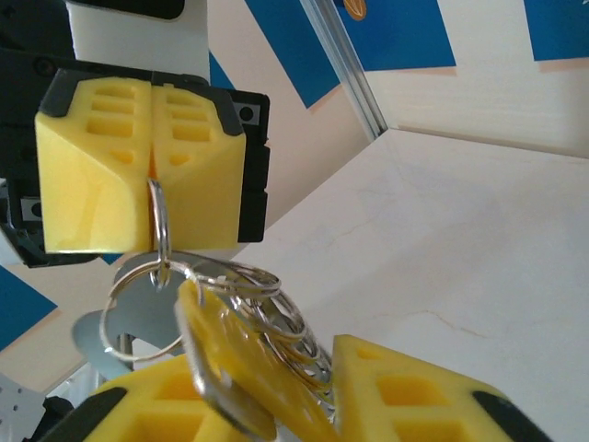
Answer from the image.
camera-to-spot at pixel (x=488, y=125) distance: 59 cm
viewer distance to the spot at pixel (x=151, y=193): 7 cm
range to the spot at pixel (x=54, y=262): 24 cm
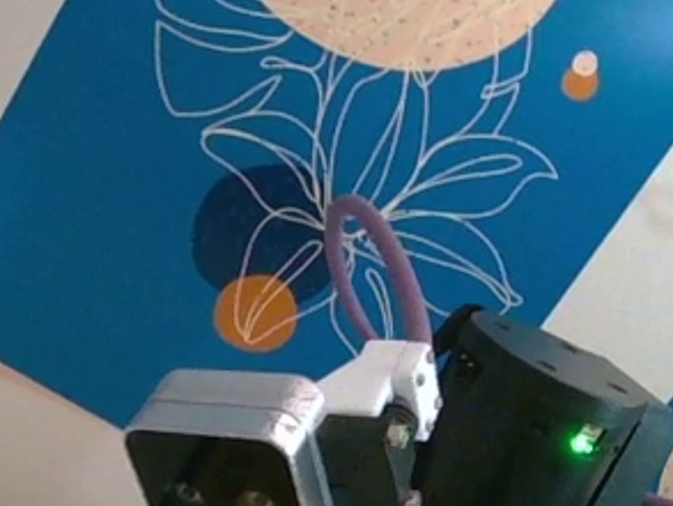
camera-to-spot at pixel (x=295, y=334) distance: 68 cm
viewer distance to the spot at pixel (x=485, y=428): 27 cm
range to the spot at pixel (x=21, y=304): 64 cm
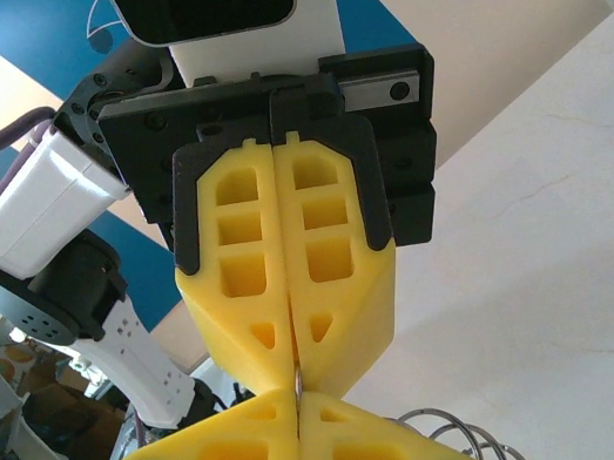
camera-to-spot at pixel (x=524, y=281) distance: 45 cm
viewer distance to the spot at pixel (x=42, y=435): 283 cm
range to the spot at pixel (x=375, y=279): 10 cm
